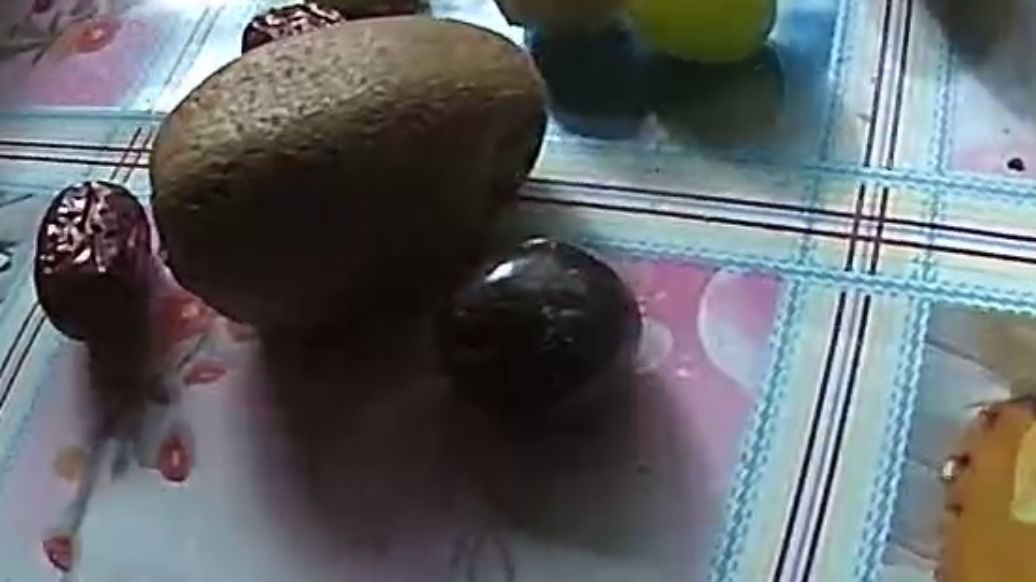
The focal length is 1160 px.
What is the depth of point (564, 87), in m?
0.198
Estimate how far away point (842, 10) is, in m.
0.184
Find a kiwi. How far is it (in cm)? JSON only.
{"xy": [336, 169], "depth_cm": 16.0}
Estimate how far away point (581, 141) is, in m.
0.191
